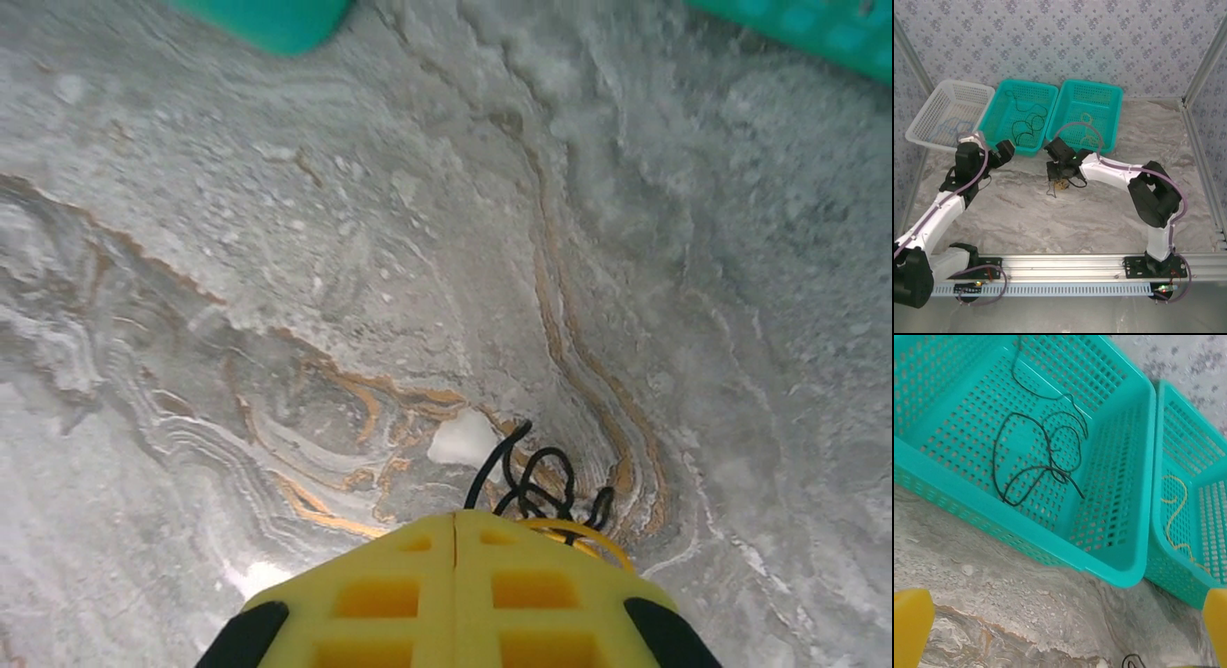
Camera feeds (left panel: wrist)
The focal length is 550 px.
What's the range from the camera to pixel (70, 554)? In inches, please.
approximately 6.9 in
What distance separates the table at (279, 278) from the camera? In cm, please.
approximately 16.4 cm
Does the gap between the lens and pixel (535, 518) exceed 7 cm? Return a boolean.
true
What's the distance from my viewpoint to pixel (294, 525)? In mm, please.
approximately 160 mm
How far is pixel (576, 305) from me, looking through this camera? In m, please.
approximately 0.146 m
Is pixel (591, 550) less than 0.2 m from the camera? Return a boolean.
true
